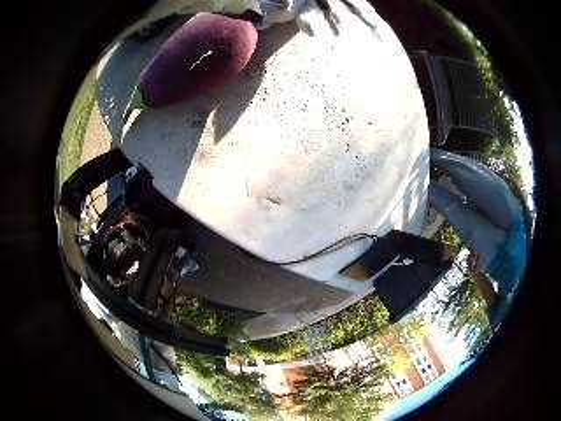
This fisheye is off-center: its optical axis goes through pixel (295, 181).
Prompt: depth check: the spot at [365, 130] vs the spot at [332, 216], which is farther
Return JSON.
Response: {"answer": "spot at [332, 216]"}

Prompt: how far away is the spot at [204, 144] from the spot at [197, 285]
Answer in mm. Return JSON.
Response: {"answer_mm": 1513}

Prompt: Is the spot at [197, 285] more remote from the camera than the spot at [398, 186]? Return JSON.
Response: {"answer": true}

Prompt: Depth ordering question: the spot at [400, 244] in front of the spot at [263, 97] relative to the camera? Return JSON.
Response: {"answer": false}

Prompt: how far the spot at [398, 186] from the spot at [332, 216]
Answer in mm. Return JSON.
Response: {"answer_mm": 222}

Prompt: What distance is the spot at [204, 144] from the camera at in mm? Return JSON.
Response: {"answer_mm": 149}

